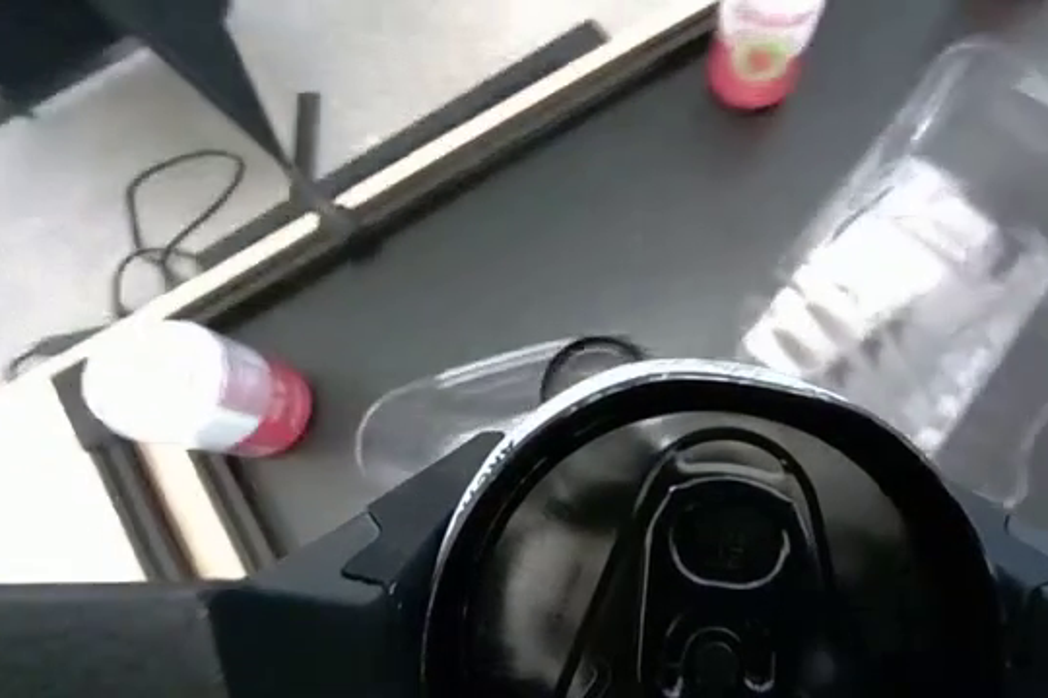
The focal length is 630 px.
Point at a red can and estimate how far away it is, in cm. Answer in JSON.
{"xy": [193, 388], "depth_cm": 32.5}
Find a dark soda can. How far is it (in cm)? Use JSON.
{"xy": [707, 524], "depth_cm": 7.8}
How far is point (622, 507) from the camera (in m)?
0.08
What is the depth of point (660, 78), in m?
0.51
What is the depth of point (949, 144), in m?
0.49
